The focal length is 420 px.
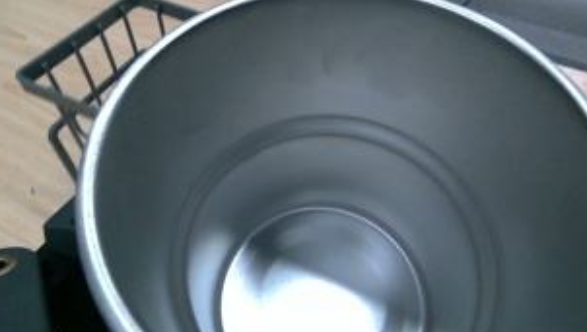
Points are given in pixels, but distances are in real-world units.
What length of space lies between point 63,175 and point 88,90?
0.088 metres

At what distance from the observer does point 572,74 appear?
0.375m

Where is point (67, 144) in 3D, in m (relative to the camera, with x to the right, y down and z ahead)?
(-0.167, -0.016, 0.309)

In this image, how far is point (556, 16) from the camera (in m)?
1.698

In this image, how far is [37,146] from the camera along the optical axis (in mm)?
307

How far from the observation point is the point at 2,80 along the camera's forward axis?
35.0 centimetres

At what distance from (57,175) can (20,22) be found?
0.688 ft

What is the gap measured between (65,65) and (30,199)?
5.49 inches

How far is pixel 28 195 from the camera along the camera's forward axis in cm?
28.2

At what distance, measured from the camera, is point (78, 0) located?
1.401ft

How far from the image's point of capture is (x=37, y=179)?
0.289 metres

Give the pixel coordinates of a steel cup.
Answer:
[360,189]

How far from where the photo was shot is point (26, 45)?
37.8 cm

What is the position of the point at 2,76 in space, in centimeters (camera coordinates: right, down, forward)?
(-24.7, -7.6, 35.2)
